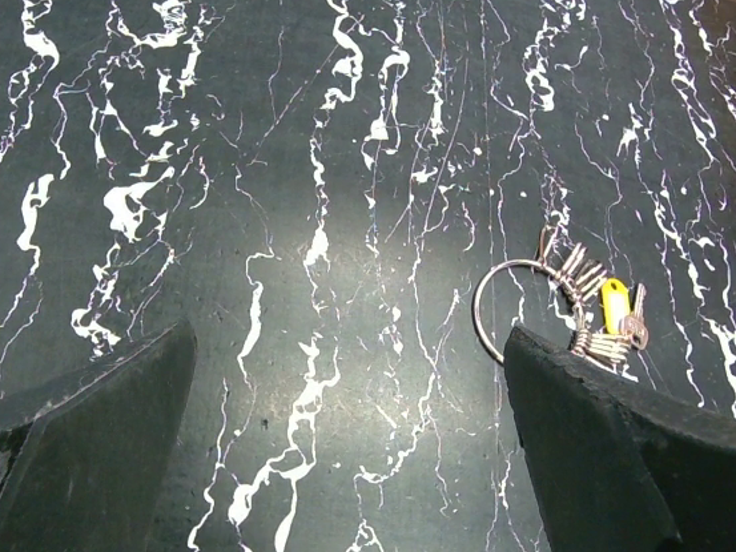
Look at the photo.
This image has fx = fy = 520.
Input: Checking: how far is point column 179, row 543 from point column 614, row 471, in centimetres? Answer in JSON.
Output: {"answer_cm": 25.7}
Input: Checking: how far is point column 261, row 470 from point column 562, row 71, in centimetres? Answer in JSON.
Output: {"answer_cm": 41.0}
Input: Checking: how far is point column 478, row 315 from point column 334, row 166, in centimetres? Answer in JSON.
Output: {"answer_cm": 14.6}
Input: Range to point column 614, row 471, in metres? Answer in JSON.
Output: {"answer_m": 0.088}
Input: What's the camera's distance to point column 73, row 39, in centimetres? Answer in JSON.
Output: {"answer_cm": 35.9}
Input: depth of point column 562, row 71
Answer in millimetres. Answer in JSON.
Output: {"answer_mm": 463}
